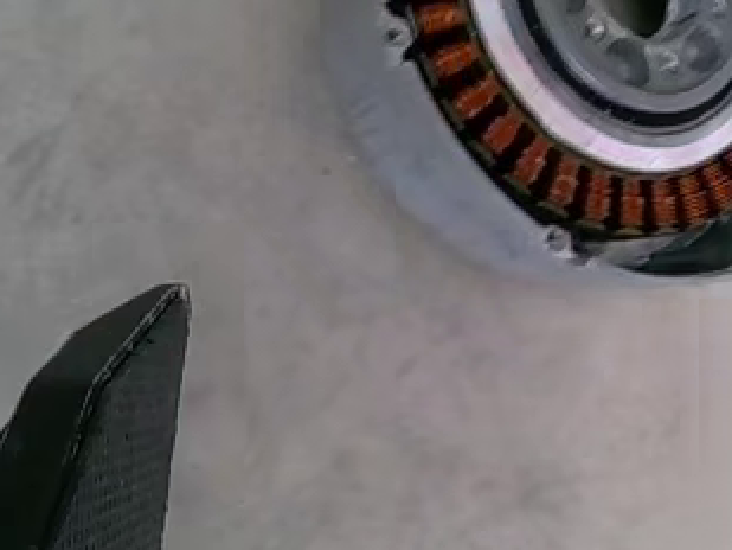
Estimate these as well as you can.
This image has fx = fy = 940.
direct distance the spot at pixel (x=150, y=366)–the spot at pixel (x=474, y=143) (centimetres): 5.8
sensor-to-spot at pixel (x=209, y=541) distance (centimetres): 12.8
sensor-to-spot at pixel (x=150, y=366) distance (centimetres): 9.3
